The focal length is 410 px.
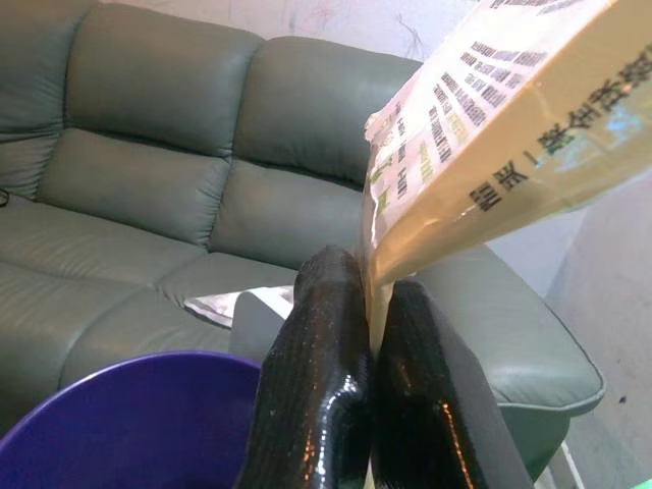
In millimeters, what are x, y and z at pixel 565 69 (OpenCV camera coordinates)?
(34, -24, 58)

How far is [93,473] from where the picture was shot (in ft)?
1.379

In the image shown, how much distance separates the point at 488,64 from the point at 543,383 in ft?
2.012

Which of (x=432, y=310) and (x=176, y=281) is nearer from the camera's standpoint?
(x=432, y=310)

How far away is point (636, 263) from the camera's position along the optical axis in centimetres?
96.4

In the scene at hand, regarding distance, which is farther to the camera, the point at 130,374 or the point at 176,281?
the point at 176,281

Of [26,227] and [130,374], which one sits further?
[26,227]

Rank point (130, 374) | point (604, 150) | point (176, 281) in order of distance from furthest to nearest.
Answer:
point (176, 281) → point (130, 374) → point (604, 150)

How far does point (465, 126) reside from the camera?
0.227 ft

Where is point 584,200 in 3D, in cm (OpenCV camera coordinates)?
(3.9, -0.6, 6.2)

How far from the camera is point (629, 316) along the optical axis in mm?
944

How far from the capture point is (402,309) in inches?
2.62

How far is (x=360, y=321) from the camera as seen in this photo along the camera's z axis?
63 mm

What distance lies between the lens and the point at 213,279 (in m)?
0.901

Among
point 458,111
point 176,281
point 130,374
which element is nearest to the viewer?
point 458,111

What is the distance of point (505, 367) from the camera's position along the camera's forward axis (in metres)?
0.603

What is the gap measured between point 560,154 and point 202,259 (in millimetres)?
975

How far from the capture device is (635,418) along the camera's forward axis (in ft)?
2.834

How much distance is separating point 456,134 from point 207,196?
41.70 inches

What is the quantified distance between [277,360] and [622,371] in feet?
3.707

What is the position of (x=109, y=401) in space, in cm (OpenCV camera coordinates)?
(-22.2, 16.7, 42.2)

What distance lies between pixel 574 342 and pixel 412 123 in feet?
2.321

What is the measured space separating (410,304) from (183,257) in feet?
3.199
